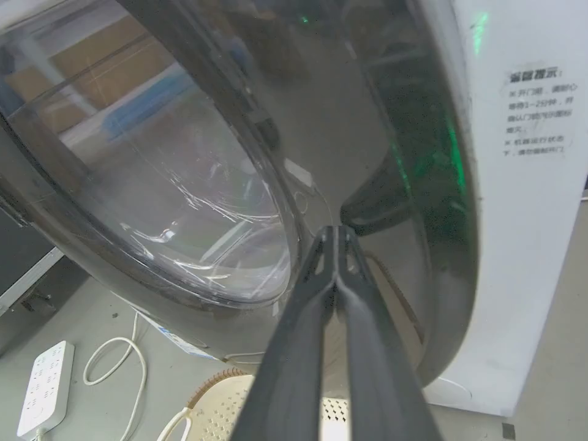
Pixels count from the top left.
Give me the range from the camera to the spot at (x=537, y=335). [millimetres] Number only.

243

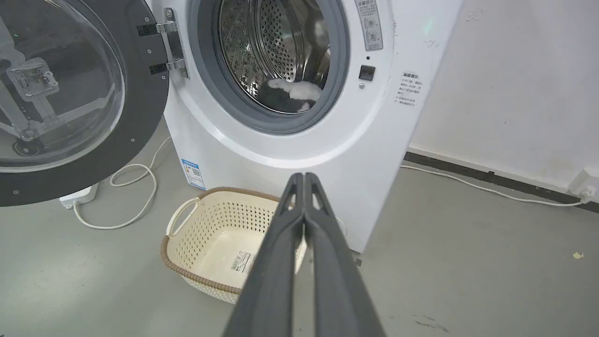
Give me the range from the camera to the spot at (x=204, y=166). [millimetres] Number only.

685

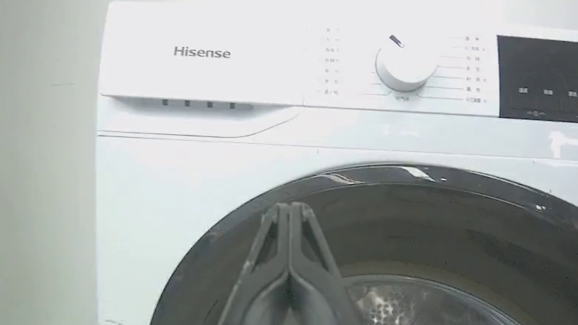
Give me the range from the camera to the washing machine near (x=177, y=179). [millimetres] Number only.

361

